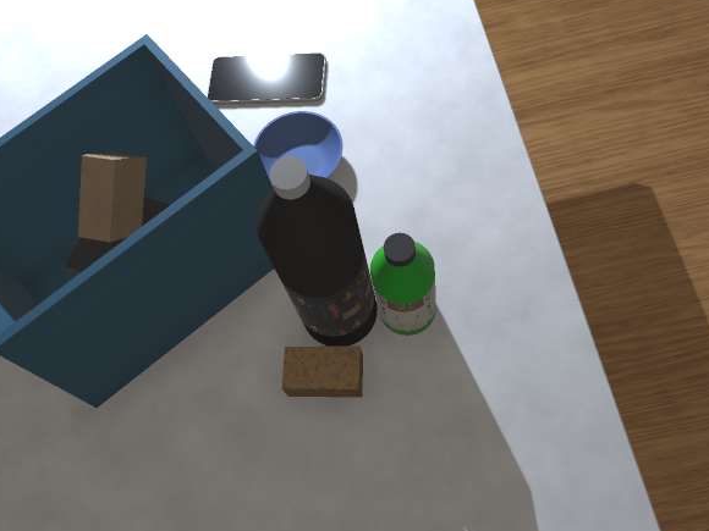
Need depth of the bottle at pixel (318, 253) from the camera. Reply in plain English.
Answer:
Seen from the camera, the bottle at pixel (318, 253) lies at a depth of 24.9 in.
Which one is more distant from the lens: the box at pixel (111, 195) or the bowl at pixel (301, 142)? Reply in plain English.
Answer:
Between the box at pixel (111, 195) and the bowl at pixel (301, 142), the object deeper in the scene is the bowl.
Find the depth of point (319, 254). Reply in plain English.
Answer:
Point (319, 254) sits 24.9 in from the camera.
What depth would a depth sensor at the camera report for the phone at pixel (267, 78)? Reply in plain English.
Answer:
Measured from the camera, the phone at pixel (267, 78) is 39.6 in away.
What is the true 3D distance from the bowl at pixel (301, 142) to the phone at pixel (267, 78)? Reply in plain English.
Answer:
The distance from the bowl at pixel (301, 142) to the phone at pixel (267, 78) is 4.5 in.
Estimate how far from the lens point (125, 357) is. Reply in plain English.
Answer:
Point (125, 357) has a depth from the camera of 32.0 in.
For this image, determine the depth of point (224, 95). Reply in plain English.
Answer:
The z-distance from the camera to point (224, 95) is 39.4 in.
Looking at this photo, is point (344, 16) or point (181, 337) farther from where the picture was taken? Reply in plain English.
Answer:
Looking at point (344, 16) and point (181, 337), the one further back is point (344, 16).
